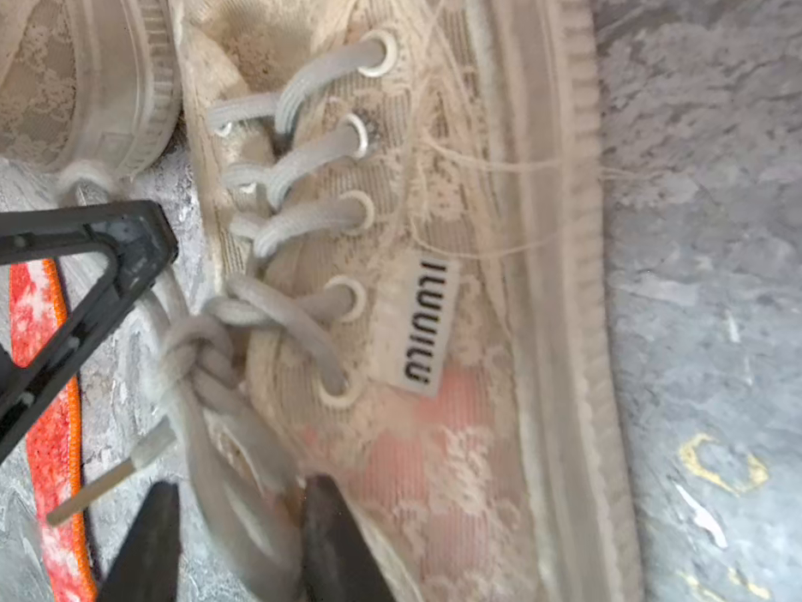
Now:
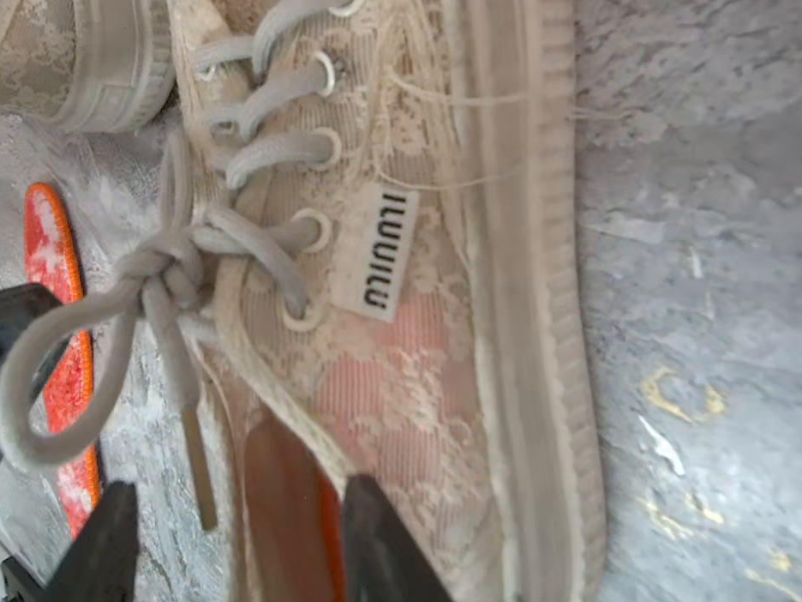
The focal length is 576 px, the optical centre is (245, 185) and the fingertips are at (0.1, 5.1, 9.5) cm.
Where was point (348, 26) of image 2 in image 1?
[379, 86]
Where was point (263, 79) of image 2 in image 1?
[289, 140]
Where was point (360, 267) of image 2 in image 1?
[399, 338]
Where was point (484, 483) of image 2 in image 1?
[533, 569]
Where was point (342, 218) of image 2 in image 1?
[377, 286]
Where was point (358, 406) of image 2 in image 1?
[402, 489]
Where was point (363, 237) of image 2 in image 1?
[402, 307]
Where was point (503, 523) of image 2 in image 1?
out of view
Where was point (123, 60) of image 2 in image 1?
[124, 107]
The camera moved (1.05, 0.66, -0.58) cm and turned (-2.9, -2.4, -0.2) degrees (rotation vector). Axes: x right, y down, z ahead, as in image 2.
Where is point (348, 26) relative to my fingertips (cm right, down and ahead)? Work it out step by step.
In image 1: (379, 86)
Lens distortion: small
Corrected for the turn = (379, 86) rotated by (2.9, 2.4, 0.2) degrees = (407, 55)
Disparity in x = 407 - 348 = 59 px
Pixels from centre = 407 - 245 = 162 px
Depth = (focal length * move right - pixels from centre * move ahead) / disparity = (576 * 1.05 - 162 * (-0.58)) / 59 = (604.8 - (-93.96)) / 59 = 698.76 / 59 = 11.8 cm
Right of the camera: about 2.1 cm
Down from the camera: about -3.0 cm
From the fingertips = (right, down, depth) - fingertips = (2.1, -3.0, 11.8) - (0.1, 5.1, 9.5) = (2.0, -8.1, 2.3) cm
Is that point where the fingertips would close? no
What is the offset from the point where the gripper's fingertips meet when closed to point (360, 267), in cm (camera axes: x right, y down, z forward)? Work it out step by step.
In image 1: (399, 338)
Lens distortion: small
Corrected for the turn = (399, 338) rotated by (2.9, 2.4, 0.2) degrees = (423, 309)
Disparity in x = 423 - 360 = 63 px
Pixels from centre = 423 - 245 = 178 px
Depth = (focal length * move right - pixels from centre * move ahead) / disparity = (576 * 1.05 - 178 * (-0.58)) / 63 = (604.8 - (-103.24)) / 63 = 708.04 / 63 = 11.2 cm
Right of the camera = (x - centre x) * depth / focal length = (360 - 245) * 11.2 / 576 = 2.2 cm
Down from the camera = (y - centre y) * depth / focal length = (267 - 185) * 11.2 / 576 = 1.6 cm
From the fingertips = (right, down, depth) - fingertips = (2.2, 1.6, 11.2) - (0.1, 5.1, 9.5) = (2.1, -3.5, 1.7) cm
Is that point where the fingertips would close? no
